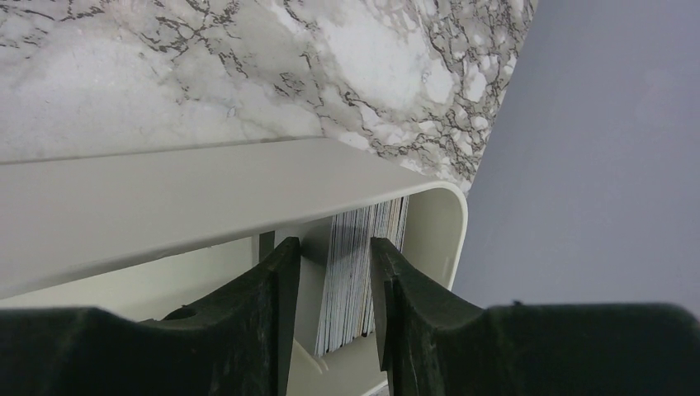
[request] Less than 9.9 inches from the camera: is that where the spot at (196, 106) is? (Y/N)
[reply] Y
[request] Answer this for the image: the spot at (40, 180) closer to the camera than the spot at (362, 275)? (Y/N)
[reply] Y
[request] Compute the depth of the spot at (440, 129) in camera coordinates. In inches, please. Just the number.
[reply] 10.0
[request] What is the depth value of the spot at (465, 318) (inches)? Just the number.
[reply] 2.8
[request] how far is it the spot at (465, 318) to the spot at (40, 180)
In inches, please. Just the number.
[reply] 5.0
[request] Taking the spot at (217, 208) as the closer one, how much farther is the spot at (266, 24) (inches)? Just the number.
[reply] 1.9
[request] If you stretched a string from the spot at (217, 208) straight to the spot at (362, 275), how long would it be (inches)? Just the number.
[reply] 3.2
